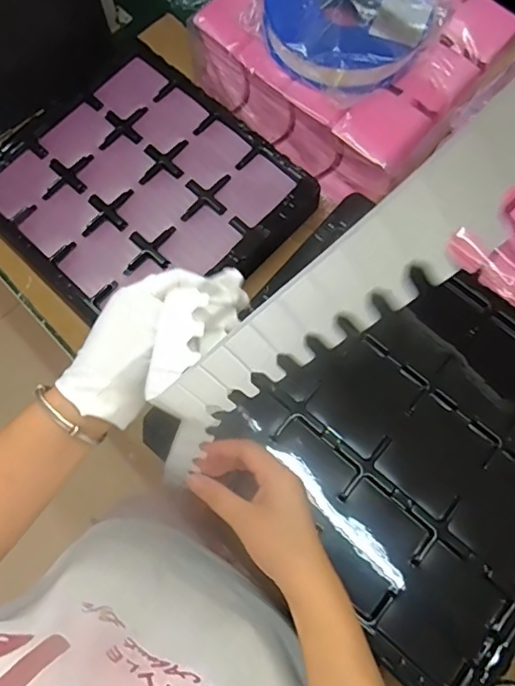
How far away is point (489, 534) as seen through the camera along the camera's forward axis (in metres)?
0.481

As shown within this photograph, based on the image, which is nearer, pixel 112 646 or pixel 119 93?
pixel 112 646

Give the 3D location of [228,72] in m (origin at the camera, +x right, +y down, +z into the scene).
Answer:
(-0.039, -0.356, 0.682)

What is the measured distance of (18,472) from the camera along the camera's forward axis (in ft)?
1.186

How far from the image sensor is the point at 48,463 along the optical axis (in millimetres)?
366

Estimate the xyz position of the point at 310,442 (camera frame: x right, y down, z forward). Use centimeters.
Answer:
(5.0, 9.4, 50.2)

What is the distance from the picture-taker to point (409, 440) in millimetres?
503

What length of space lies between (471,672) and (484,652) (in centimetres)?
2.1

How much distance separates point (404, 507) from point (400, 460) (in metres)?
0.041

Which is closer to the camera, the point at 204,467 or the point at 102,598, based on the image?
the point at 102,598

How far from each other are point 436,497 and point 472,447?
59mm

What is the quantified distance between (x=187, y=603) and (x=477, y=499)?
274mm

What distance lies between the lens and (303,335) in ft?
0.693

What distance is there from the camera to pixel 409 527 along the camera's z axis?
48.6 centimetres

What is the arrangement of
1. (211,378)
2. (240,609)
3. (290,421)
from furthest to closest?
(290,421)
(240,609)
(211,378)

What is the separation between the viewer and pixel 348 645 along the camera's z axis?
37.8cm

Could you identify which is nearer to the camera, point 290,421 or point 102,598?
point 102,598

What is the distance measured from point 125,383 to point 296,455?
205 millimetres

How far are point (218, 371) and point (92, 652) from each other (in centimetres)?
15.5

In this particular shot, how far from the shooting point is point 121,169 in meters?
0.700

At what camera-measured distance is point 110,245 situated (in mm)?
681

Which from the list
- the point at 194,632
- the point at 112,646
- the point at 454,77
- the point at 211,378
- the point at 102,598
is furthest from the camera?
the point at 454,77

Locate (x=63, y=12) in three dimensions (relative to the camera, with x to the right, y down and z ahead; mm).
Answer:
(-277, -473, 732)
